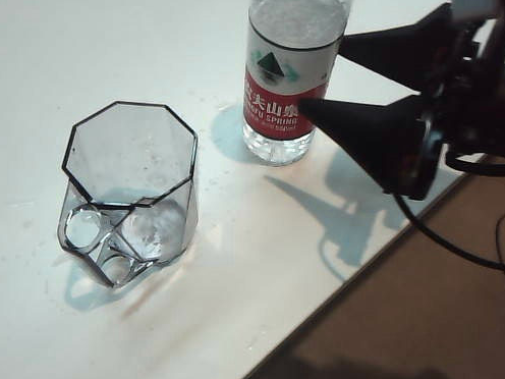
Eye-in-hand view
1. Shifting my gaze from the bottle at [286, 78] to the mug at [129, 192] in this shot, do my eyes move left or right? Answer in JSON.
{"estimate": "left"}
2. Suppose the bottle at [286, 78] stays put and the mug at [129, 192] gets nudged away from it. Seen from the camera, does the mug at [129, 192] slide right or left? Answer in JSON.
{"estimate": "left"}
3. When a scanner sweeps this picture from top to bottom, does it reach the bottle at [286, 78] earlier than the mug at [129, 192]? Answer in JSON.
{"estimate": "yes"}
